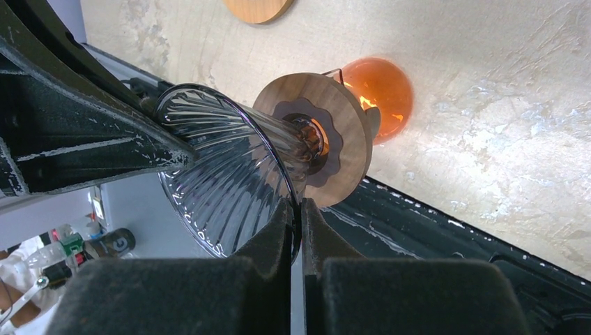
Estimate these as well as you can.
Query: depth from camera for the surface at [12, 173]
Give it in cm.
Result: 14
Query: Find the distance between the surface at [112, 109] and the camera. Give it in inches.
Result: 6
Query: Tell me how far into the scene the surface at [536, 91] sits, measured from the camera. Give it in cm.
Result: 25
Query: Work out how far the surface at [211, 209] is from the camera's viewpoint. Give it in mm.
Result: 192
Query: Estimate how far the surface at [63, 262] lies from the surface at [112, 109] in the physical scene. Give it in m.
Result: 1.59
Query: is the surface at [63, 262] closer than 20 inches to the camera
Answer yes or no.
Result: no
